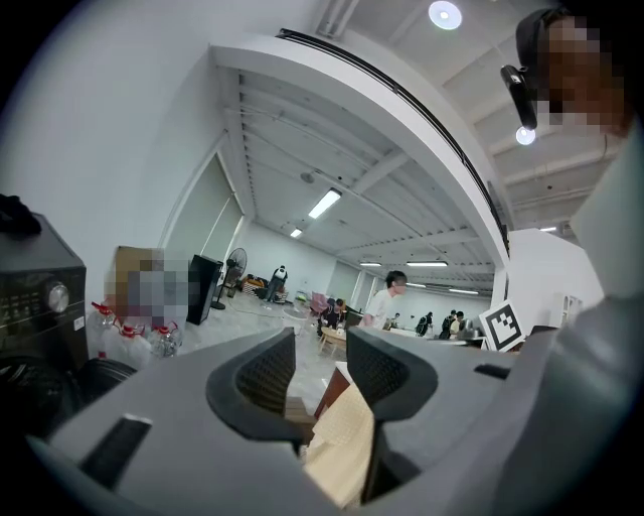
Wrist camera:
depth reading for the surface at (x=325, y=129) - 4.7 ft
estimated depth of the surface at (x=376, y=131) - 4.1 ft
closer to camera (the surface at (x=408, y=166) vs the surface at (x=270, y=237)) - the surface at (x=408, y=166)
camera depth of the surface at (x=261, y=129) - 5.2 ft
far object the surface at (x=211, y=249) vs the surface at (x=267, y=244) - the surface at (x=267, y=244)
